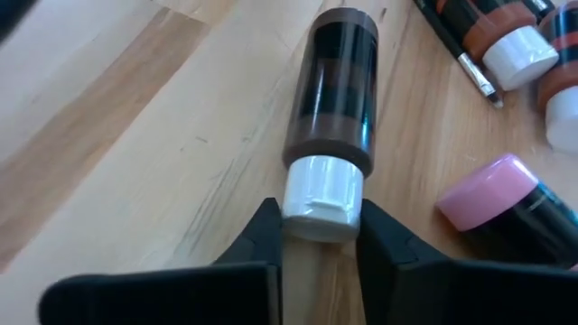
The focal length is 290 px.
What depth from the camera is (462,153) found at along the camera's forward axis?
0.131 meters

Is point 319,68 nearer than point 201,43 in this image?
Yes

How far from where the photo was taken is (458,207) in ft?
0.334

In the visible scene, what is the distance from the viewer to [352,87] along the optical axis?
0.098 m

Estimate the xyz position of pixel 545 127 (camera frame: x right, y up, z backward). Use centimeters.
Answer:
(13.0, 1.9, -14.8)

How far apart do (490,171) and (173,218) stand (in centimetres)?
10.6

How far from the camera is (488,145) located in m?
0.136

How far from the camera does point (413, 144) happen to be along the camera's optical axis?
0.420ft

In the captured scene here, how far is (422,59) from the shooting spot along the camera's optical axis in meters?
0.152

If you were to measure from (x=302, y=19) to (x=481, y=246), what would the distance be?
12.8 centimetres

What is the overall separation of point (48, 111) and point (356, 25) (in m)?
0.117

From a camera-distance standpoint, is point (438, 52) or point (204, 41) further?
point (438, 52)

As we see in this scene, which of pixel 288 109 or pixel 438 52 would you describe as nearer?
pixel 288 109

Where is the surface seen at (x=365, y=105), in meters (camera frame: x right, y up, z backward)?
(0.025, 0.020, -0.097)

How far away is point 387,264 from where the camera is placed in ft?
0.225

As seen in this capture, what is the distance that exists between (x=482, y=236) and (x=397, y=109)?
6.4 centimetres

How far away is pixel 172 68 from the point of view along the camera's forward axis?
0.121 meters

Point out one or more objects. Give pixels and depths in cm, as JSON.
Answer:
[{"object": "pale wood-grain desk", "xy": [136, 135], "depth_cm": 10.6}, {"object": "pink cap", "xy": [492, 190], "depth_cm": 9.4}, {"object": "brown paint bottle", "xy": [331, 90], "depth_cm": 9.7}]
